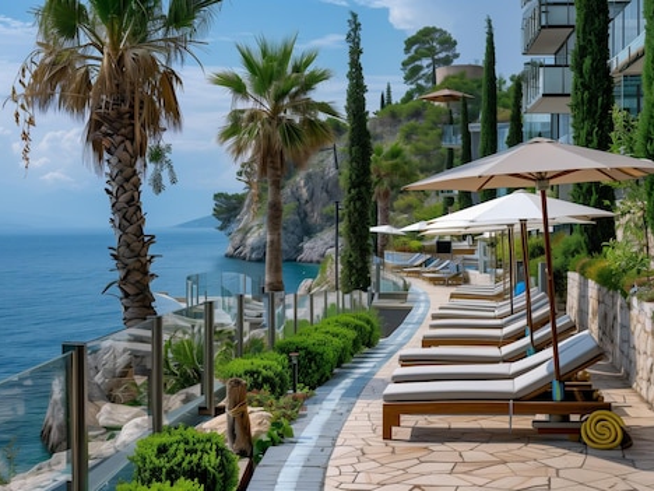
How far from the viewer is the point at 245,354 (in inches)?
456

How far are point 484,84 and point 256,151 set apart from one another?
20305 mm

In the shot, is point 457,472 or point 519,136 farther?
point 519,136

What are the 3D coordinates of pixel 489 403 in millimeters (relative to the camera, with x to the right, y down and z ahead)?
(1434, 1391, 8376)

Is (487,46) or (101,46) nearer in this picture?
(101,46)

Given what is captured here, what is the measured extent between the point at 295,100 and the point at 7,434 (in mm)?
24699

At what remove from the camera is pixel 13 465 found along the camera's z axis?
5.02 metres

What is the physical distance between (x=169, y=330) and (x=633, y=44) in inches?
619

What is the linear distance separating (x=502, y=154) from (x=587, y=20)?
38.6ft

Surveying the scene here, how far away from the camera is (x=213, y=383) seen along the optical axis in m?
9.77

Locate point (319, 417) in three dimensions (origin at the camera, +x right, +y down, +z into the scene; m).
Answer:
(-0.08, 1.78, 9.87)

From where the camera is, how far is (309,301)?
609 inches

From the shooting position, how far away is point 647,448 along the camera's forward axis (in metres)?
8.16

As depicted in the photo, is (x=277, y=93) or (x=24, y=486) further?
(x=277, y=93)

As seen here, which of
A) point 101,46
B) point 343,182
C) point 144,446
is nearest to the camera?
point 144,446

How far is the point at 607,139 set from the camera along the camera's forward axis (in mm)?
18508

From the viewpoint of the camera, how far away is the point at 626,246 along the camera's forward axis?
13.0 metres

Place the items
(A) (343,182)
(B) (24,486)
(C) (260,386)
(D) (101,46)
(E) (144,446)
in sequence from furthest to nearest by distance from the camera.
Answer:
(A) (343,182) > (D) (101,46) > (C) (260,386) > (E) (144,446) > (B) (24,486)

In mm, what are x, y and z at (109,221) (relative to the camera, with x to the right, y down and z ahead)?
(-3696, -404, 16281)

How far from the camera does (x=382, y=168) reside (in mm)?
61919

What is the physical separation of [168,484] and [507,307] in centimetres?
1232

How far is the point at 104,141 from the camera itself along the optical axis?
1613 centimetres

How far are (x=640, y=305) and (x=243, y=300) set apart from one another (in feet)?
15.0
